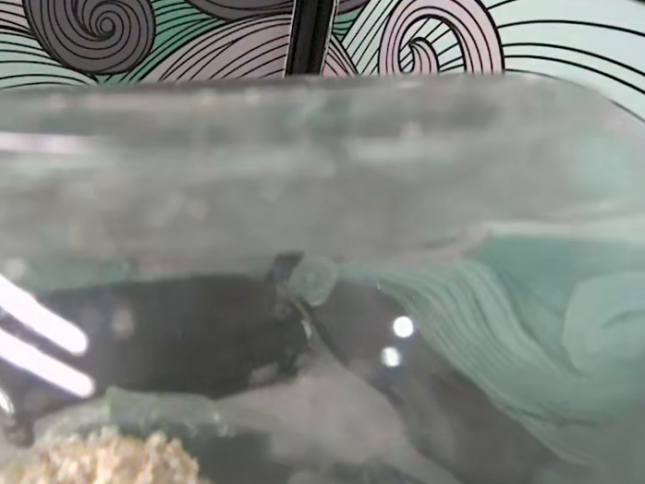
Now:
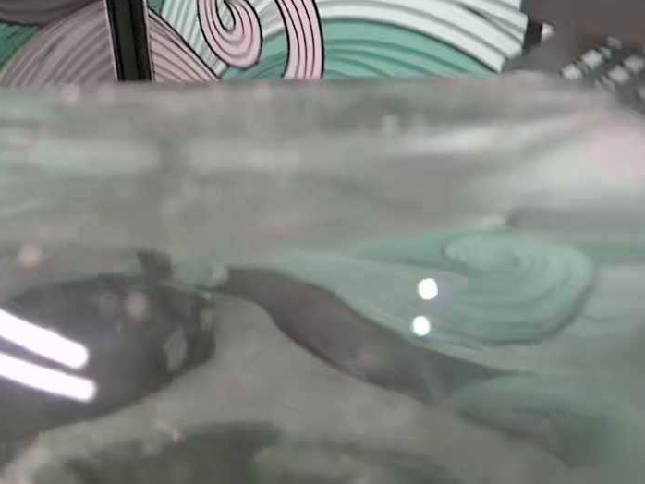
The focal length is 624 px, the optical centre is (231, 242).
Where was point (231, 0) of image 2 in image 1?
[416, 44]
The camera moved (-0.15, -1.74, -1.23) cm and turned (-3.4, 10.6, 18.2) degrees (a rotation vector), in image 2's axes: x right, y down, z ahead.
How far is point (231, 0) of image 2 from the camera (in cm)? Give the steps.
Match in image 1: (416, 44)
Lens distortion: small, but non-square pixels can throw off triangulation
Depth by eye ≈ 57.0 cm
